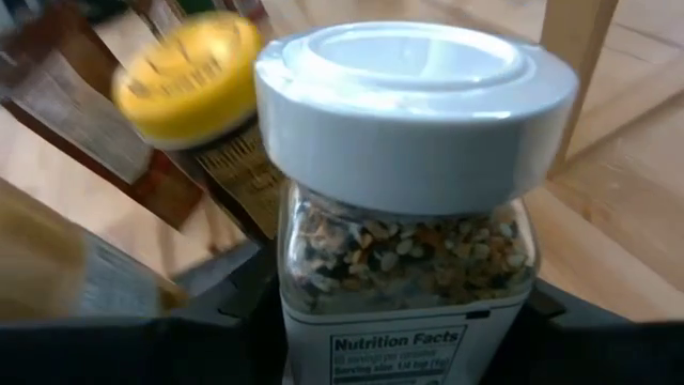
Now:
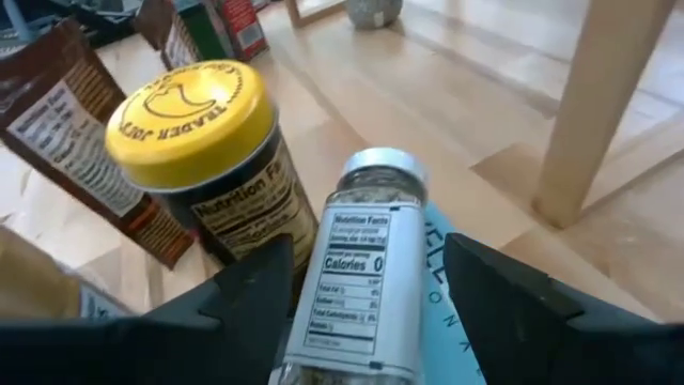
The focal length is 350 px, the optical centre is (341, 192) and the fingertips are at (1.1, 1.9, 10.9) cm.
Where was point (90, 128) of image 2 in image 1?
[94, 101]
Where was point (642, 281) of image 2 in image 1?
[624, 226]
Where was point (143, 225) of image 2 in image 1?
[150, 190]
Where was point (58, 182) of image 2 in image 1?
[68, 153]
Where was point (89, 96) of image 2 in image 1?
[90, 70]
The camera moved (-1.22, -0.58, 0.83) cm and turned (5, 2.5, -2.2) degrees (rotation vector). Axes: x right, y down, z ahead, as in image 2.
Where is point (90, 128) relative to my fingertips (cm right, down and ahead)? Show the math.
Same point in image 1: (94, 101)
Lens distortion: small, but the parallax is too slight for a reliable depth
Estimated depth: about 17.1 cm
Right of the camera = (x - centre x) * depth / focal length = (90 - 341) * 17.1 / 350 = -12.3 cm
Down from the camera = (y - centre y) * depth / focal length = (128 - 192) * 17.1 / 350 = -3.1 cm
From the fingertips = (right, down, depth) - fingertips = (-12.3, -3.1, 17.1) - (1.1, 1.9, 10.9) = (-13.4, -5.0, 6.2) cm
Between the fingers? no
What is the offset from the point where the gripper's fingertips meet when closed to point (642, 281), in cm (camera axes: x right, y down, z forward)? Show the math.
Same point in image 1: (624, 226)
Lens distortion: small
Corrected for the turn = (624, 226) rotated by (-5, -2.5, 2.2) degrees = (601, 266)
Disparity in x = 601 - 642 = -41 px
Pixels from centre = 601 - 341 = 260 px
Depth = (focal length * move right - pixels from centre * move ahead) / disparity = (350 * (-1.22) - 260 * 0.83) / (-41) = (-427 - 215.8) / (-41) = -642.8 / (-41) = 15.7 cm
Right of the camera: about 13.7 cm
Down from the camera: about 4.1 cm
From the fingertips = (right, down, depth) - fingertips = (13.7, 4.1, 15.7) - (1.1, 1.9, 10.9) = (12.6, 2.2, 4.8) cm
Between the fingers? no
